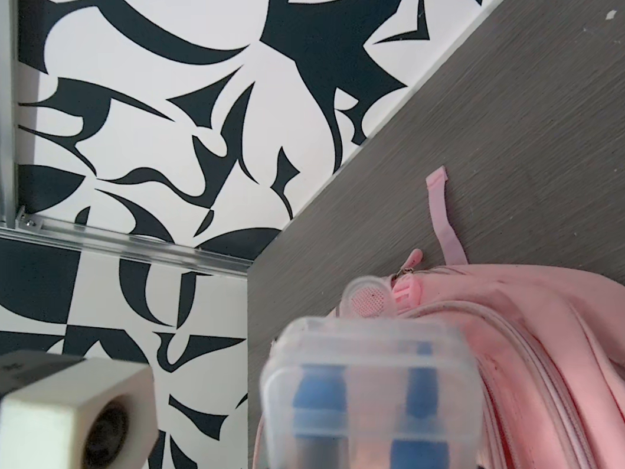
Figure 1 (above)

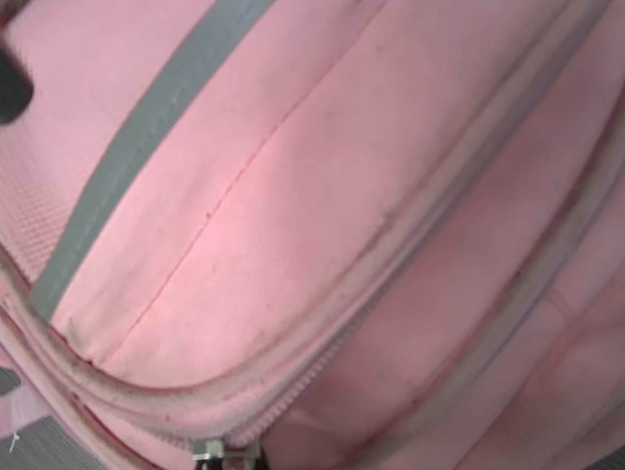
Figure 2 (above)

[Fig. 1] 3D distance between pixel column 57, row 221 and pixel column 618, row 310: 32.8in
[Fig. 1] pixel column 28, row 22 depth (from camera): 18.8in
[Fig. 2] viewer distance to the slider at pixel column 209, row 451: 3.1in
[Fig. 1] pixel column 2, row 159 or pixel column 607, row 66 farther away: Pixel column 2, row 159
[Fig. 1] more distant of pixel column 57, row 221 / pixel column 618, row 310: Pixel column 57, row 221
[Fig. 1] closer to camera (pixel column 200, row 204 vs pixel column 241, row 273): Pixel column 200, row 204
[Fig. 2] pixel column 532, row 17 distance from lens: 3.7in
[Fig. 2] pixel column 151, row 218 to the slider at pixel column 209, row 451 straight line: 2.0in
